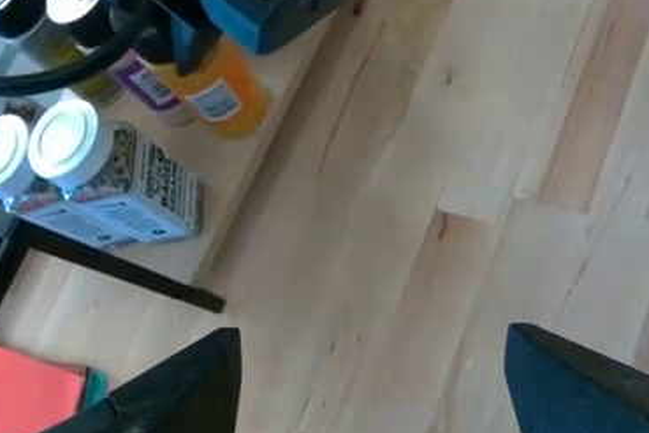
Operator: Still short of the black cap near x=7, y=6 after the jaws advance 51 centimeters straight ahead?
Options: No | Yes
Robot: No
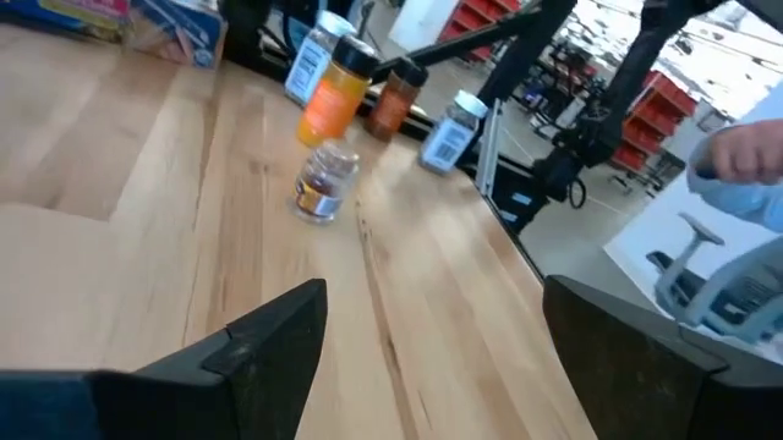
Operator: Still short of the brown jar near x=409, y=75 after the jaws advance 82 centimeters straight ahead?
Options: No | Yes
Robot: No
